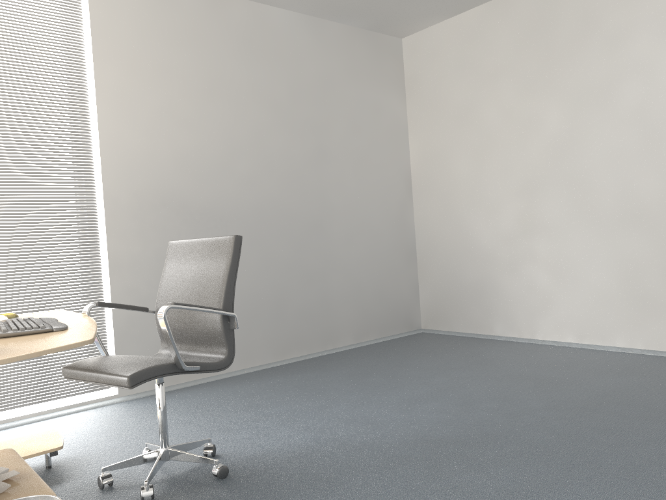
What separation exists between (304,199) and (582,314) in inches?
96.8

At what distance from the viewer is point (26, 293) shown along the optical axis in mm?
3643

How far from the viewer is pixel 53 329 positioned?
2062 mm

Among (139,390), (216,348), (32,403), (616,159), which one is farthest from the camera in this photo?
(616,159)

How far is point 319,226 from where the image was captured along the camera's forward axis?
200 inches

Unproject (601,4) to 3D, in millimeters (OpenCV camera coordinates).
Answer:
(2017, -1845, 4335)

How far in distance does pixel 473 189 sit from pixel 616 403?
2599 millimetres

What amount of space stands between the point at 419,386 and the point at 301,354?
4.65 feet

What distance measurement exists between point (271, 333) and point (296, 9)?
2.76 m

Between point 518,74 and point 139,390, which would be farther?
point 518,74

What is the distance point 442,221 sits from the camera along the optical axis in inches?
221

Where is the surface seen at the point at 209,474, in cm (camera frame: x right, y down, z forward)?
(-54, 99, 254)

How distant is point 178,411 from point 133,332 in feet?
2.40

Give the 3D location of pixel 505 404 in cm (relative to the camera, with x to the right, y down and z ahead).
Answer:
(97, 87, 325)

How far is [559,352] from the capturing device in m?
4.49

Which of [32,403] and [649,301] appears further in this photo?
[649,301]

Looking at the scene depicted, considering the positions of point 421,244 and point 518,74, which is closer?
point 518,74

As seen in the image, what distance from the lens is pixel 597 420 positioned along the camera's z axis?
2878mm

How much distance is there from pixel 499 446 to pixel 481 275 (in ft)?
9.26

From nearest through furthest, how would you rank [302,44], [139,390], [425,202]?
[139,390] → [302,44] → [425,202]

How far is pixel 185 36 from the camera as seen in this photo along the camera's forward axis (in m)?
4.33

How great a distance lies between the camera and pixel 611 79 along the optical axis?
431cm

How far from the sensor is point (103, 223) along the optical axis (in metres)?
3.93
